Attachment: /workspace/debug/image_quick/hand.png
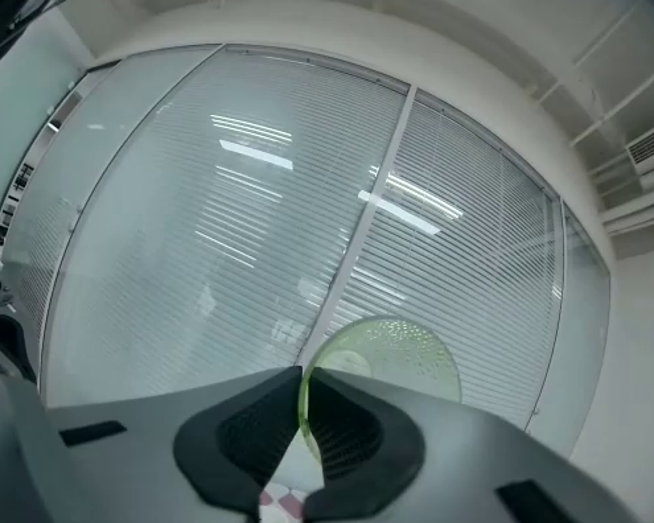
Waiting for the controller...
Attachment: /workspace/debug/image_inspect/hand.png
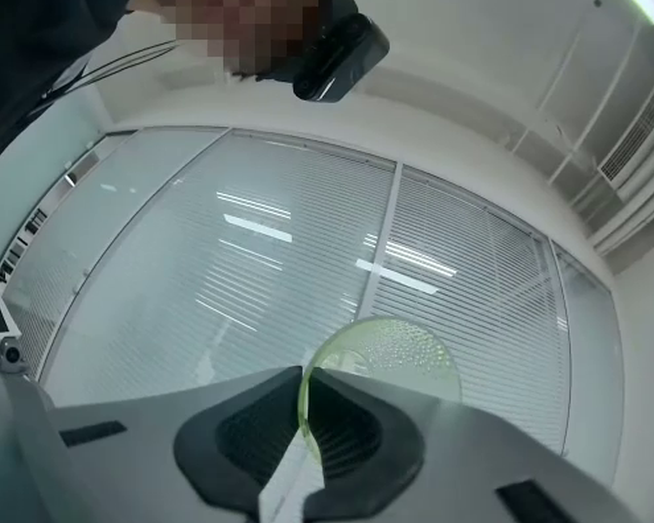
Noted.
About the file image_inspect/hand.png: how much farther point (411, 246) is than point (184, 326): 0.228 m.
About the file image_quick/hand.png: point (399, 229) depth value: 0.632 m.
